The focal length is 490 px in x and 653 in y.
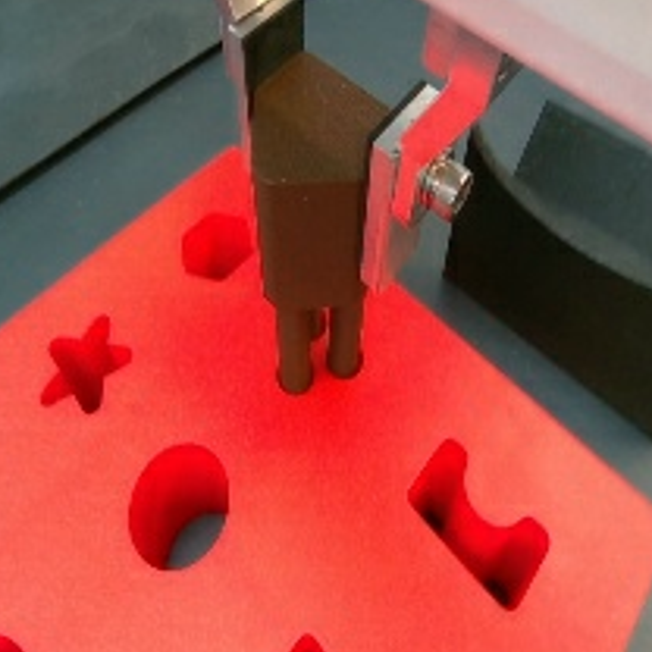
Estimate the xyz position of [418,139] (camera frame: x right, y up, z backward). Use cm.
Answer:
(2.1, 3.2, -11.1)

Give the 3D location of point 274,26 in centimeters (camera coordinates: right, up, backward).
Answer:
(-1.4, 6.2, -13.2)

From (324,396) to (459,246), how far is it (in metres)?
0.117

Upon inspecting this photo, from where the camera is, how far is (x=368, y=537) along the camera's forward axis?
16.5 cm

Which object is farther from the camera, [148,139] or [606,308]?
[148,139]

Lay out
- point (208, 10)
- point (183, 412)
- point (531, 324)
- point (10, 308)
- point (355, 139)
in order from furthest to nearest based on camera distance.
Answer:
point (208, 10), point (10, 308), point (531, 324), point (183, 412), point (355, 139)

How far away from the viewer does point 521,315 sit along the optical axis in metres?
0.256

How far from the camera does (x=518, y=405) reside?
0.614 ft

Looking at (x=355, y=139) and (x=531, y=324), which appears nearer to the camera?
(x=355, y=139)

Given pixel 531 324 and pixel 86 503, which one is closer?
pixel 86 503

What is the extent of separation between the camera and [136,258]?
0.225m

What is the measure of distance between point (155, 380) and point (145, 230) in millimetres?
69

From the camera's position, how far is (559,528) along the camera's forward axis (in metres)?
0.166

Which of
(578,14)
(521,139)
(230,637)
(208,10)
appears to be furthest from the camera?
(208,10)

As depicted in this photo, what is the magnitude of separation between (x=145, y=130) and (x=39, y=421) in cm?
21.9

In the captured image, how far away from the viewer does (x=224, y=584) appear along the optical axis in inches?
6.20

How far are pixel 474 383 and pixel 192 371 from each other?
0.364ft

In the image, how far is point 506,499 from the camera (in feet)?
0.559

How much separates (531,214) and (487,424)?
0.274 feet

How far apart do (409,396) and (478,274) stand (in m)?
0.099

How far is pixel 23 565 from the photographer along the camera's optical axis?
160mm

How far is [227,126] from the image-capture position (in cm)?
35.4

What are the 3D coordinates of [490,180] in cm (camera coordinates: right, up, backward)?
(7.7, 5.1, -23.1)
